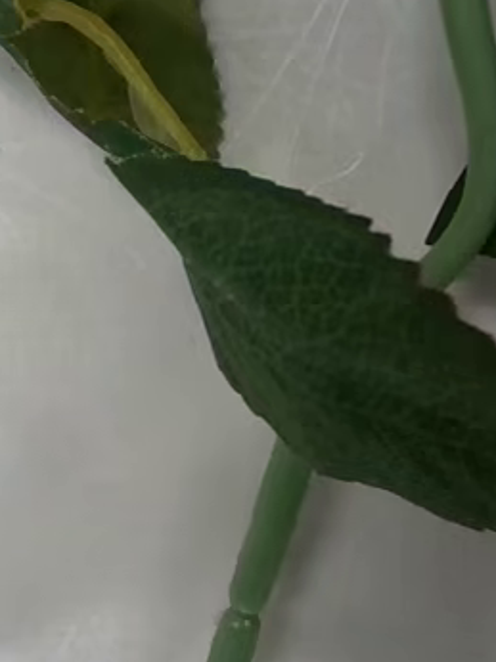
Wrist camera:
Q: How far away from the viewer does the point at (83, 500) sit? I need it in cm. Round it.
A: Looks like 11 cm.
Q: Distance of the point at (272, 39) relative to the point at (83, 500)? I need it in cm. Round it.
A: Close to 7 cm.
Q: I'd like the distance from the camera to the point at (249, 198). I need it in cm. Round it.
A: I'd say 7 cm.
